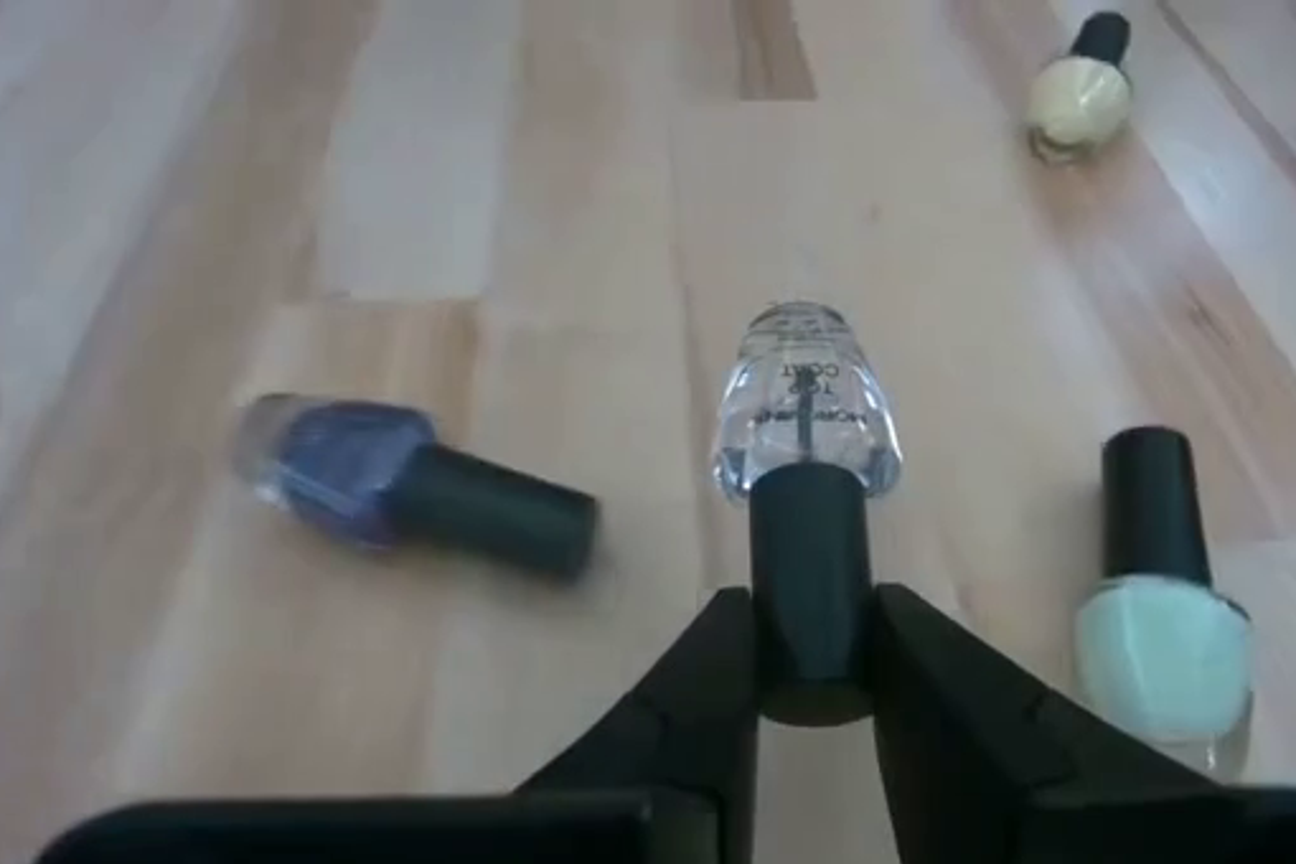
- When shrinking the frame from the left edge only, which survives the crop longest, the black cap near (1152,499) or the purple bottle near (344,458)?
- The black cap
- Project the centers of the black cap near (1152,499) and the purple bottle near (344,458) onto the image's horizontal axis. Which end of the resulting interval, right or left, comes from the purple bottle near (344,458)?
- Left
